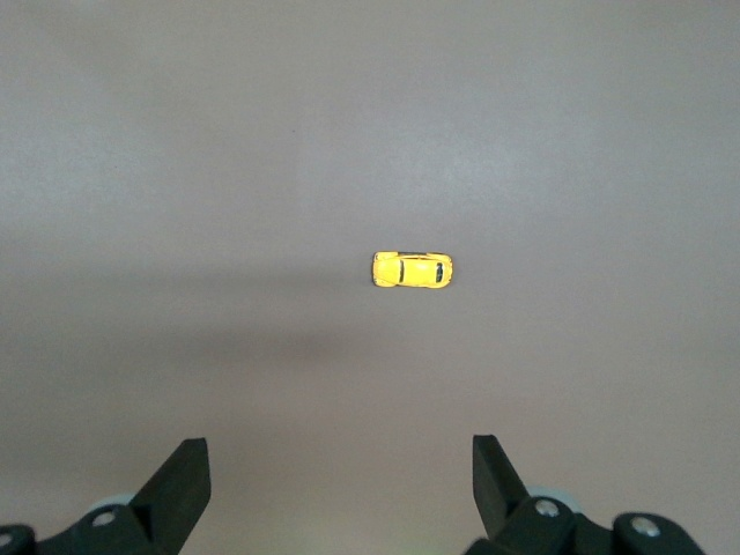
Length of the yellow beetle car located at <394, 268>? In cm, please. 10.6
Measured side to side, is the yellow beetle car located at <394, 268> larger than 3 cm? yes
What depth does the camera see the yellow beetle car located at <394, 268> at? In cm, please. 59.8
